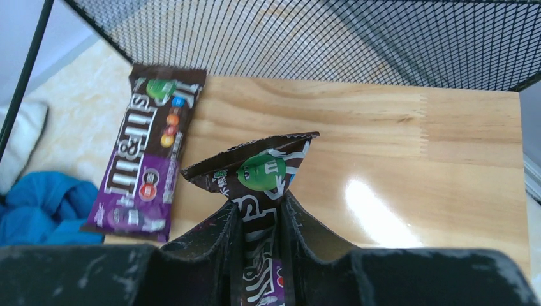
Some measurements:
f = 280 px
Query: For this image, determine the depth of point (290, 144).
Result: Around 11.9cm.
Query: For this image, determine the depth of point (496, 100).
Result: Around 18.8cm.
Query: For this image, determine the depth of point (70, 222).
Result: Around 33.9cm.
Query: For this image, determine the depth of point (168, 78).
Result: Around 20.6cm.
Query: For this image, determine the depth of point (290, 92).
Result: Around 20.9cm.
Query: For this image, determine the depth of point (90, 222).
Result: Around 18.9cm.
